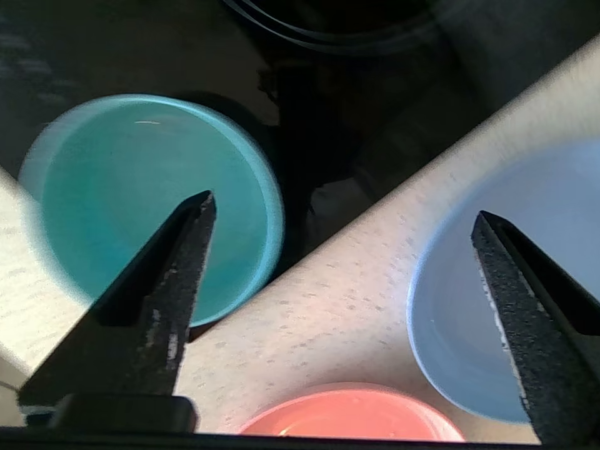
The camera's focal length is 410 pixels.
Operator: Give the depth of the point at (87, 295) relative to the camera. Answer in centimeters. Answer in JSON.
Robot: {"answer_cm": 24.1}
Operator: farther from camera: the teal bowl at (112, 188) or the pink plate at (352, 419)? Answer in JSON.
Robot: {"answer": "pink plate"}
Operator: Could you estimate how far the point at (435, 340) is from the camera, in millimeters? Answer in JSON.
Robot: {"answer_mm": 276}
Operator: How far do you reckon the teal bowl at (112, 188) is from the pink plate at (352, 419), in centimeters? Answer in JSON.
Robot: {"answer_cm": 23.0}
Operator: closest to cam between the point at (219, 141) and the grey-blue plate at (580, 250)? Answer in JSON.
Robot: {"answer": "point at (219, 141)"}
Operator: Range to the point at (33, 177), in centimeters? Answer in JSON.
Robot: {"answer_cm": 22.5}
